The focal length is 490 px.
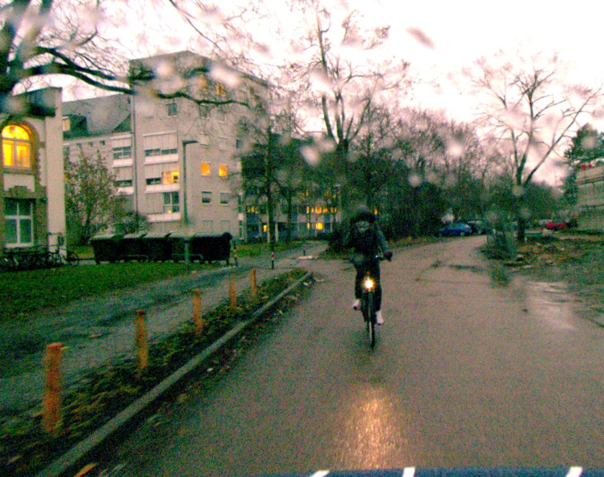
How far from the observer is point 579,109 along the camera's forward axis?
20.2 meters

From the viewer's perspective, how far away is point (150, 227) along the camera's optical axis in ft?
187

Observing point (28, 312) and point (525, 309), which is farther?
point (28, 312)

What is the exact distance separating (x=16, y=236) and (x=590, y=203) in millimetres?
37061

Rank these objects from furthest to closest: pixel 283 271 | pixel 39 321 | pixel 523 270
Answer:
pixel 283 271
pixel 523 270
pixel 39 321

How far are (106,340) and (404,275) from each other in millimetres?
10324

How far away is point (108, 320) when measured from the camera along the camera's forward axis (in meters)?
9.27

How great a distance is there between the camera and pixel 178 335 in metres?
7.51

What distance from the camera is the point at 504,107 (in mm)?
26200

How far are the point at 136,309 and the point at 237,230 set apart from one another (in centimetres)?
4891

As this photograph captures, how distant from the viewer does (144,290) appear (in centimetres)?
1361

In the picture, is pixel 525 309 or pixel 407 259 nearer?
pixel 525 309

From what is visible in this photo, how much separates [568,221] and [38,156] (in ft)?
140

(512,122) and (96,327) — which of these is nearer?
(96,327)

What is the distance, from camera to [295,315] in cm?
970

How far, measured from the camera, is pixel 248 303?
10430 mm

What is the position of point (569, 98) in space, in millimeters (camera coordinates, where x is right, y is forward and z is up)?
(11831, 19565, 6200)

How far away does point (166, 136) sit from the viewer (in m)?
55.6

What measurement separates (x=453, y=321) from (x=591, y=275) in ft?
25.4

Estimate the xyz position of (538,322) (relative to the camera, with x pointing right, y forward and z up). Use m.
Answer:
(4.09, 7.86, -1.46)

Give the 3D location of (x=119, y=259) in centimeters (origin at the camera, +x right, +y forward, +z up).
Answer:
(-763, 2434, -88)

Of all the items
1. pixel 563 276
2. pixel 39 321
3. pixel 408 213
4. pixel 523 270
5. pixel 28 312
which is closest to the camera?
pixel 39 321

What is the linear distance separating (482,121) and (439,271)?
43.8 ft
